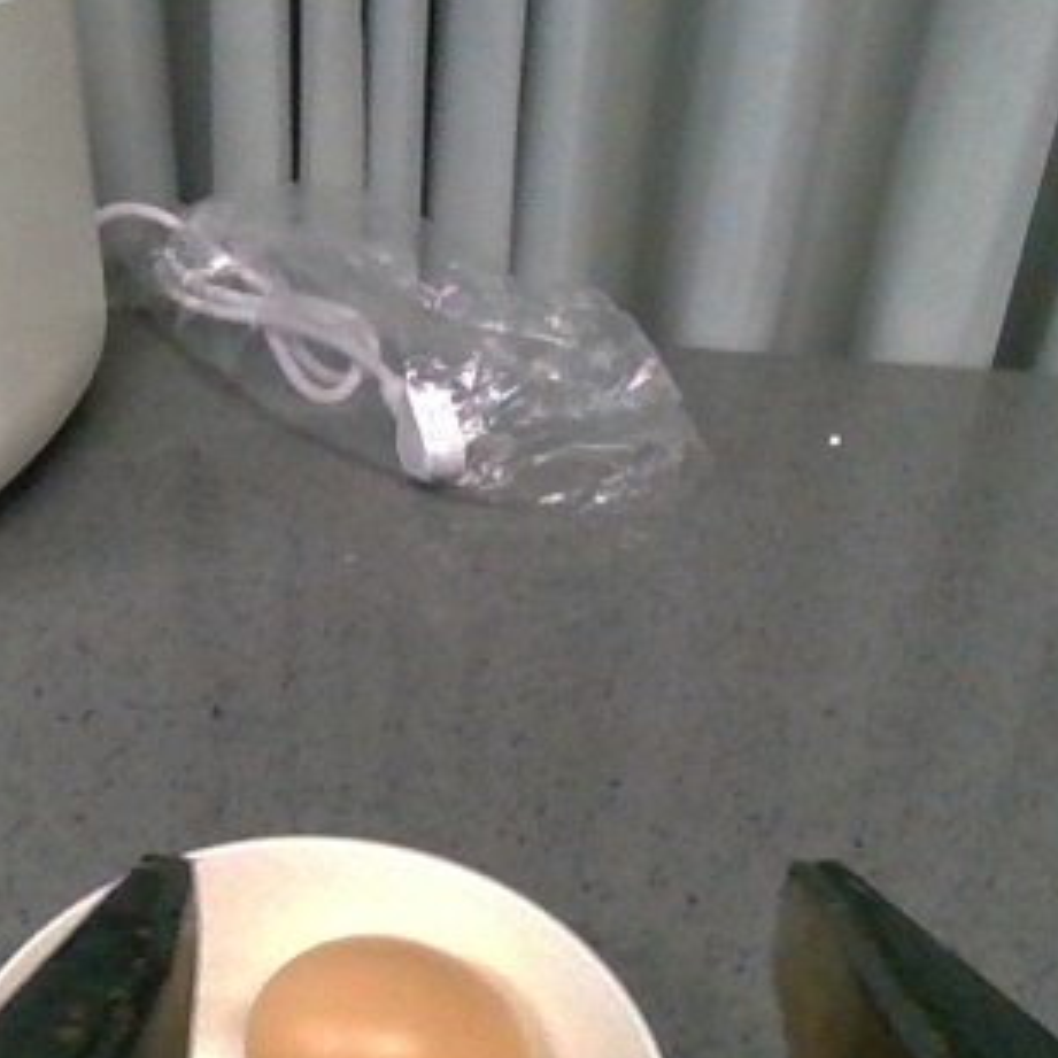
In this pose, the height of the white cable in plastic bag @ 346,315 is 7 centimeters.
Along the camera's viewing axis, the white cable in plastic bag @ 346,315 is 52 centimeters out.
